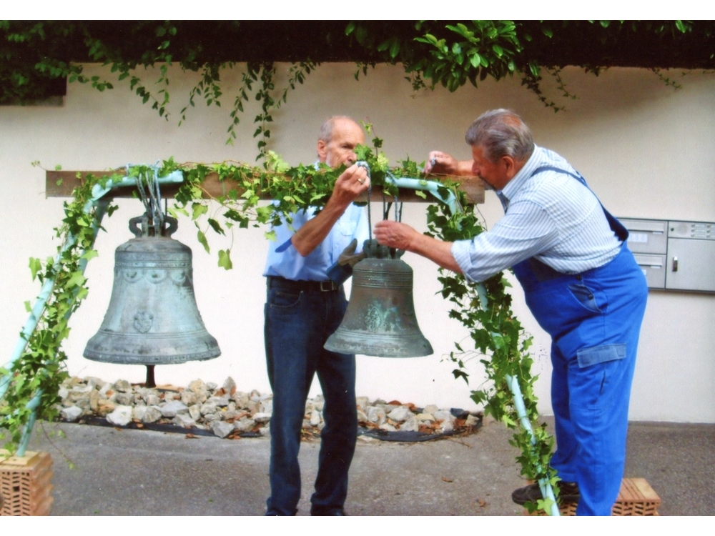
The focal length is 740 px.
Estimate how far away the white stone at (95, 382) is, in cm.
567.2
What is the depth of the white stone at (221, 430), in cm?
514.5
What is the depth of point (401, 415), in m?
5.355
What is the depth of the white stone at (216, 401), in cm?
546.1
